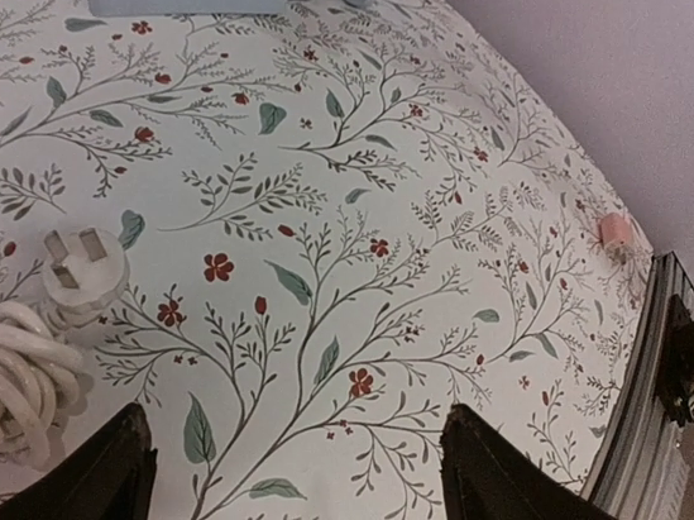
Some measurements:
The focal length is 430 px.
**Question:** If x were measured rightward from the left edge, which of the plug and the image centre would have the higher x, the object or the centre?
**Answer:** the centre

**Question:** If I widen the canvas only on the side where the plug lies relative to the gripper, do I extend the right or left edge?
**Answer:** left

